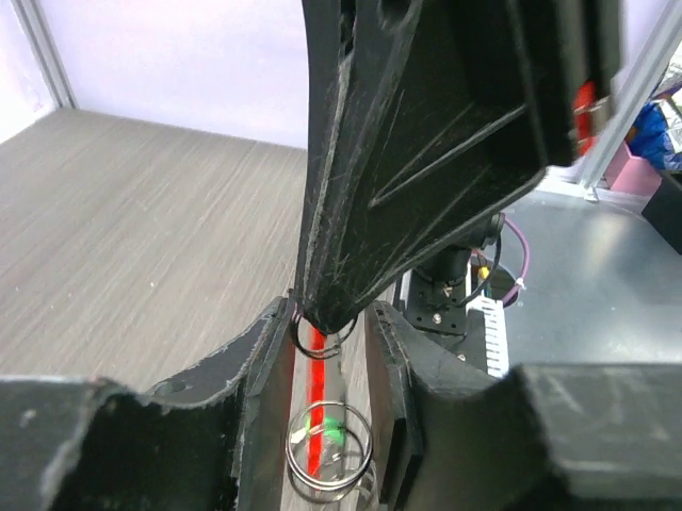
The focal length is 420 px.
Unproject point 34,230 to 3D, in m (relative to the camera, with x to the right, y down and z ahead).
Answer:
(-0.412, -0.037, 0.555)

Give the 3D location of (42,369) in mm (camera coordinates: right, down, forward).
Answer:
(-298, 112, 412)

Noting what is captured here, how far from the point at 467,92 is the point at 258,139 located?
2.447ft

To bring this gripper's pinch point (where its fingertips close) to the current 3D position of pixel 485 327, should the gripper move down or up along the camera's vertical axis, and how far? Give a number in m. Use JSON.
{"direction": "down", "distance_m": 0.063}

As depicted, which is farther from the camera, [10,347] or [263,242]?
[263,242]

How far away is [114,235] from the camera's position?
1.829ft

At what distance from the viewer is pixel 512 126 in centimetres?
11.0

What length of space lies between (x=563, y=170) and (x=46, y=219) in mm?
818

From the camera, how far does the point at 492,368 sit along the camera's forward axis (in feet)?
1.47

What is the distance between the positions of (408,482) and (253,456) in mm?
26

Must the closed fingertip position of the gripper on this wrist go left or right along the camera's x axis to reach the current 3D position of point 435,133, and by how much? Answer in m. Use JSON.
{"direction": "right", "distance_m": 0.027}

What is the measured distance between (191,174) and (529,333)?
1.801ft

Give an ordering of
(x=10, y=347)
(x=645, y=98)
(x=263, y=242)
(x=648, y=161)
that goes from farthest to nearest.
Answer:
(x=648, y=161) > (x=645, y=98) > (x=263, y=242) > (x=10, y=347)

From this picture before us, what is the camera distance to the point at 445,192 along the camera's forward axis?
0.384 feet

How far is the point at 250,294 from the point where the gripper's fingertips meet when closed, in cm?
37.0

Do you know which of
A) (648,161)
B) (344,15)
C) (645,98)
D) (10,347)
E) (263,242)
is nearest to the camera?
(344,15)

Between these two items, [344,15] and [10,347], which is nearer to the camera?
[344,15]

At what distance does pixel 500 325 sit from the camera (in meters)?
0.49

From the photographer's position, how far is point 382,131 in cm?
9.5

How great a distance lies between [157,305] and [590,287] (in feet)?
1.79

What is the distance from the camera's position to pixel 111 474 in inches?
1.20

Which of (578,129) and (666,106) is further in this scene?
(666,106)

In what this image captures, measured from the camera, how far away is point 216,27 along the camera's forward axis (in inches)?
26.91

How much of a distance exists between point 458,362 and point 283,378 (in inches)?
1.66

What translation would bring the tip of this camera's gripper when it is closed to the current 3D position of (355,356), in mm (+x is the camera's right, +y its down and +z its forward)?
(18, 88, 301)

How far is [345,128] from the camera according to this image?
0.10 m

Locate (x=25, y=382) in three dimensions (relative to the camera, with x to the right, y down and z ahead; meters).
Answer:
(-0.027, 0.010, 0.035)
